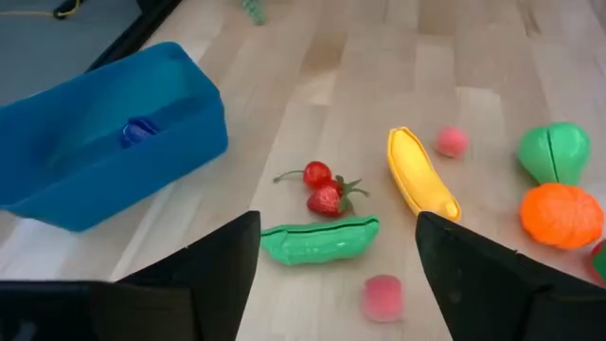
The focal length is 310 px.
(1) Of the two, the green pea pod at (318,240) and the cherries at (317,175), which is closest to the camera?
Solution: the green pea pod
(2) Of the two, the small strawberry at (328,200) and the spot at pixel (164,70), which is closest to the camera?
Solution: the small strawberry at (328,200)
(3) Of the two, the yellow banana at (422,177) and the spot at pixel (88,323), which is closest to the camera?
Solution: the spot at pixel (88,323)
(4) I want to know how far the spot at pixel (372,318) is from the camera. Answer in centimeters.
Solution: about 21.2 cm
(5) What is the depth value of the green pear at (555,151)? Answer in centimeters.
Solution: about 24.6 cm
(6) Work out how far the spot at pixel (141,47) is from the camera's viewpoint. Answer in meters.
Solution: about 0.435 m
